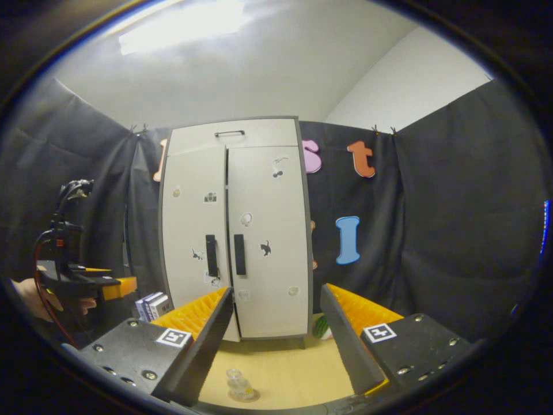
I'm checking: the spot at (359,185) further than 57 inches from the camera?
No
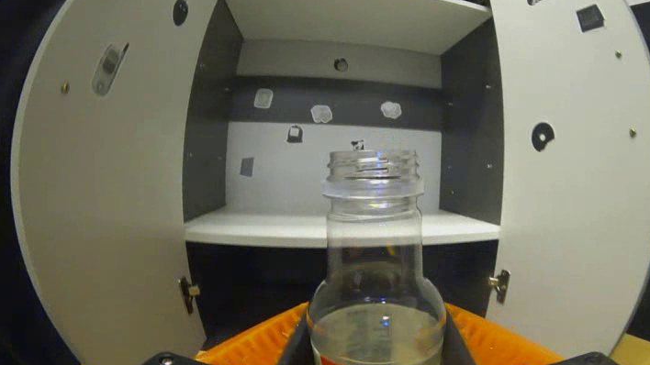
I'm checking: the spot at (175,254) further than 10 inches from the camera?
Yes
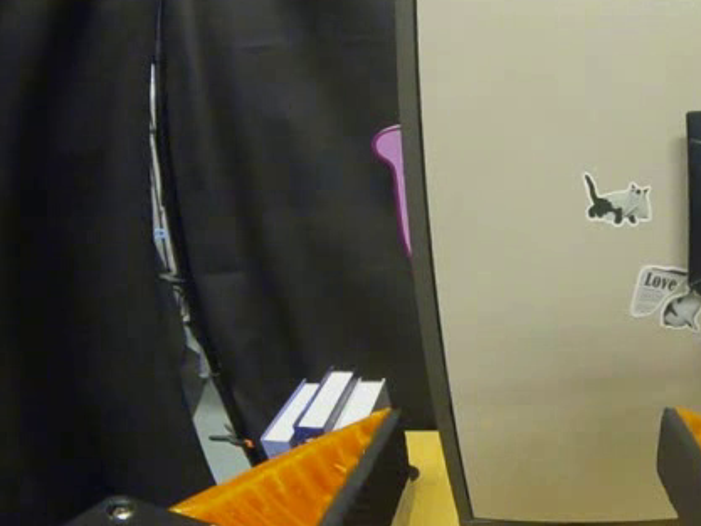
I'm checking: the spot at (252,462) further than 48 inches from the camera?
No
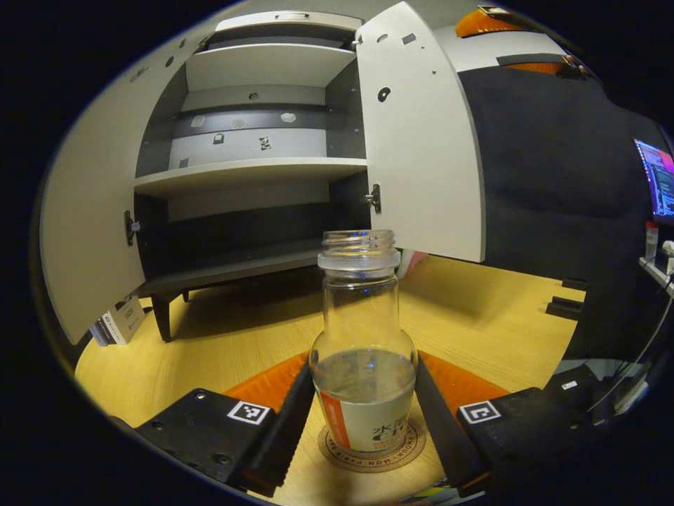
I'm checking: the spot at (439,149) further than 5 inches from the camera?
Yes
